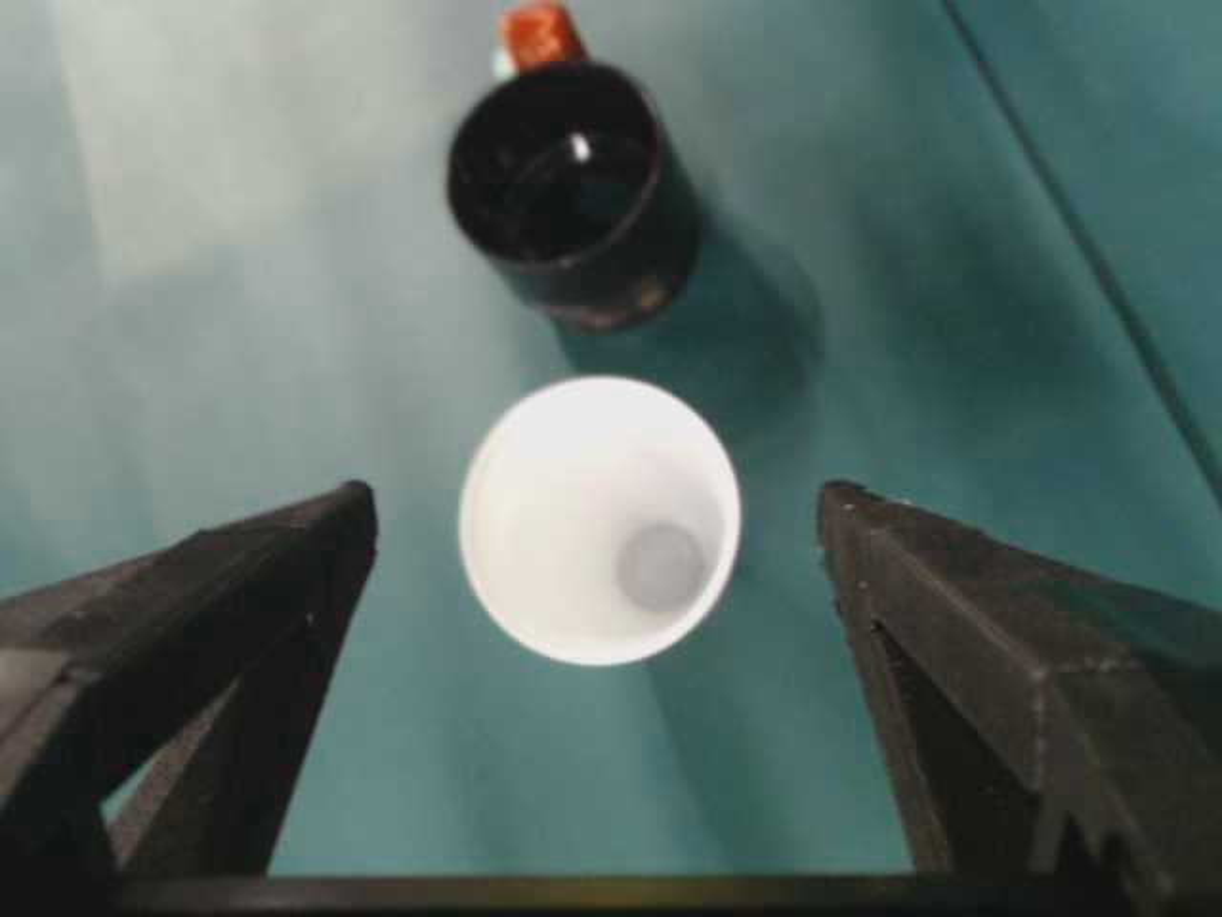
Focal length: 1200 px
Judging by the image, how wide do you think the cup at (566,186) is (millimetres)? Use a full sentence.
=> From the image, the width of the cup at (566,186) is estimated at 69 millimetres.
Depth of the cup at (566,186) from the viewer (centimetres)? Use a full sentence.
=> The estimated depth of the cup at (566,186) from the camera is 41.9 centimetres.
